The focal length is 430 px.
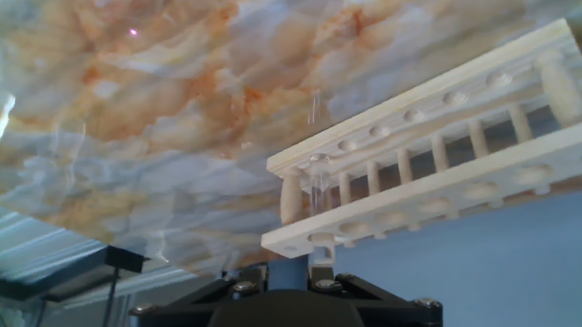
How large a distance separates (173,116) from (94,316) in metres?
0.736

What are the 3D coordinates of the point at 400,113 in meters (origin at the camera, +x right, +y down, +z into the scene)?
(0.077, -0.035, 0.304)

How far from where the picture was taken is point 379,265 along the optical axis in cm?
66.8

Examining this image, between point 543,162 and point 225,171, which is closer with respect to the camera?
point 543,162

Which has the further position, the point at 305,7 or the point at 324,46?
the point at 324,46

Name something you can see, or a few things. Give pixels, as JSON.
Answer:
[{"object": "pale wooden rack", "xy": [435, 170]}]

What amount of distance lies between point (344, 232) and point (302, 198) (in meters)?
0.076

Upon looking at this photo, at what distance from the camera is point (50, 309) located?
0.777 m

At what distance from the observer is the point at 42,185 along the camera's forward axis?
0.429 metres

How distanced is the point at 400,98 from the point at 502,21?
79mm

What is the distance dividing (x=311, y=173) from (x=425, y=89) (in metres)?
0.123

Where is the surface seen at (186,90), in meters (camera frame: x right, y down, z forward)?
(-0.074, -0.052, 0.306)

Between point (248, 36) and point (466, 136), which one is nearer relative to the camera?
point (248, 36)

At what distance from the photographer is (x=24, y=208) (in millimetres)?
474

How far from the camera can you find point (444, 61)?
278mm

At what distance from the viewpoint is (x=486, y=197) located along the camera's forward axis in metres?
0.257

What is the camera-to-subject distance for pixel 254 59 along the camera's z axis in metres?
0.280

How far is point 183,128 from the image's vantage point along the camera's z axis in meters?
0.345
